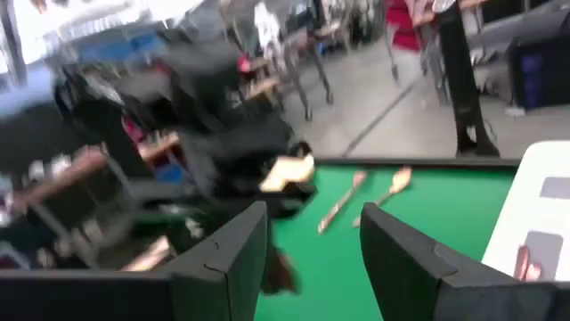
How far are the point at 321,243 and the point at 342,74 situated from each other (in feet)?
16.507

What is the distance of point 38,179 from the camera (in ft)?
7.123

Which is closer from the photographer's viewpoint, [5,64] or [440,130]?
[440,130]

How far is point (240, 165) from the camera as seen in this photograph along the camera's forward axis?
254 mm

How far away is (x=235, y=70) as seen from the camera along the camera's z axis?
0.821ft

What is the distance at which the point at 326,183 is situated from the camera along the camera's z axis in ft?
2.234

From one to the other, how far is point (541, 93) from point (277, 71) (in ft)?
8.972

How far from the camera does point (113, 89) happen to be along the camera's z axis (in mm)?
338

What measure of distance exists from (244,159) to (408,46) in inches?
155.17

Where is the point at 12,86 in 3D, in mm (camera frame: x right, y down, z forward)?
(-3397, -932, 3536)

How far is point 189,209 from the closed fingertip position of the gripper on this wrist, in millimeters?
145

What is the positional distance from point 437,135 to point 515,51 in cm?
72.8

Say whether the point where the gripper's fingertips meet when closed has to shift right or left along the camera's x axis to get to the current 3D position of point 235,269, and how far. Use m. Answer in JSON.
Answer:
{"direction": "left", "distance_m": 0.022}

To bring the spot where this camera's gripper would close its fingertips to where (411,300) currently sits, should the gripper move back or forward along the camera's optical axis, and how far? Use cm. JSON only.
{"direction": "back", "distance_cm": 4.0}

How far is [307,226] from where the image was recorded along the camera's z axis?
1.868 feet

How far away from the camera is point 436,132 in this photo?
229.9 centimetres

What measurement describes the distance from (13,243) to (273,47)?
3055 millimetres

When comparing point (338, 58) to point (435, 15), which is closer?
point (435, 15)

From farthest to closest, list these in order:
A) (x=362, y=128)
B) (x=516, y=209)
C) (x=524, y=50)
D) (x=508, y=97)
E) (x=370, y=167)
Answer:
(x=362, y=128) > (x=508, y=97) > (x=524, y=50) > (x=370, y=167) > (x=516, y=209)

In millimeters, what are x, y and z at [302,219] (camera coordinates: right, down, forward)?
(34, 122, 600)

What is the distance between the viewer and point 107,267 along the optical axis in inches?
99.99

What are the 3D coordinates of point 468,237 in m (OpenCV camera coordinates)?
(0.249, 0.104, 0.390)

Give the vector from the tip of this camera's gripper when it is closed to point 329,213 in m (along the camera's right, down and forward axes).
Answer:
(0.076, 0.086, 0.468)

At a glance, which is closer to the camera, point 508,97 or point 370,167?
point 370,167

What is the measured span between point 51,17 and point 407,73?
4.580 meters

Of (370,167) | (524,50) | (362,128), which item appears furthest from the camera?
(362,128)

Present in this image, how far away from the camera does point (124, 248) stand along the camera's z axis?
272.0 centimetres
